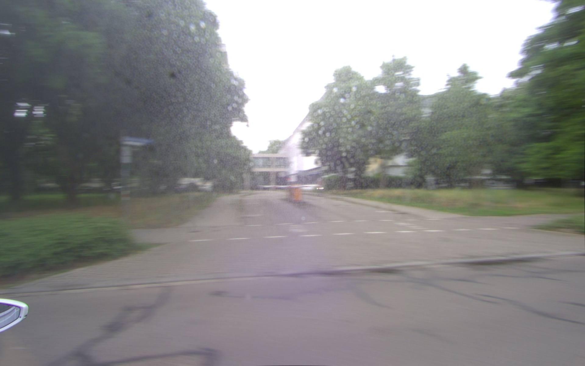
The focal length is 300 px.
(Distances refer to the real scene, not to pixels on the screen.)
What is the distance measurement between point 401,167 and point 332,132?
72.1 feet

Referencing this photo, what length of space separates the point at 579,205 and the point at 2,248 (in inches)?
890

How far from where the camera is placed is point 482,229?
9.90m

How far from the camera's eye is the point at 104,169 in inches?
1086

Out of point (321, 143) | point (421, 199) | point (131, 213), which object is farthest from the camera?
point (321, 143)

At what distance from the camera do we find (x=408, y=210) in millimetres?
15189

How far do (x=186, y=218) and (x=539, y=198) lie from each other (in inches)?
772

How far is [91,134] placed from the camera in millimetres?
13238

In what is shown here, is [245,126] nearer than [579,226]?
No

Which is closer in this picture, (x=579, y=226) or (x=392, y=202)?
(x=579, y=226)

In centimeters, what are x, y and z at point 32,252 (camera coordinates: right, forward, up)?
(-455, 522, -107)

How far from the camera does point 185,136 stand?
2102 centimetres

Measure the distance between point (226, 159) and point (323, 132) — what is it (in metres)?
14.4

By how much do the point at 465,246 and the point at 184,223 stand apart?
898cm

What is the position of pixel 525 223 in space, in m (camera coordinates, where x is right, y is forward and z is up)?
(8.59, 11.06, -1.24)

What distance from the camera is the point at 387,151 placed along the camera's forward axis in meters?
25.2

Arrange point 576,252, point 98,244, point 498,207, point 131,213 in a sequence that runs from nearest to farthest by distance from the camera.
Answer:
point 98,244, point 576,252, point 131,213, point 498,207

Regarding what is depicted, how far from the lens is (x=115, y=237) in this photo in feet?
20.8

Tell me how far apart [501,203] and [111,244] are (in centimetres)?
1743

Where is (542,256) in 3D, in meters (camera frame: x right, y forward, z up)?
(5.38, 6.45, -1.41)

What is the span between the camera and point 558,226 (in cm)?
944

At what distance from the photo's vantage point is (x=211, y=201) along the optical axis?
839 inches

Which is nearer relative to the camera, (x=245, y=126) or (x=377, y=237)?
(x=377, y=237)
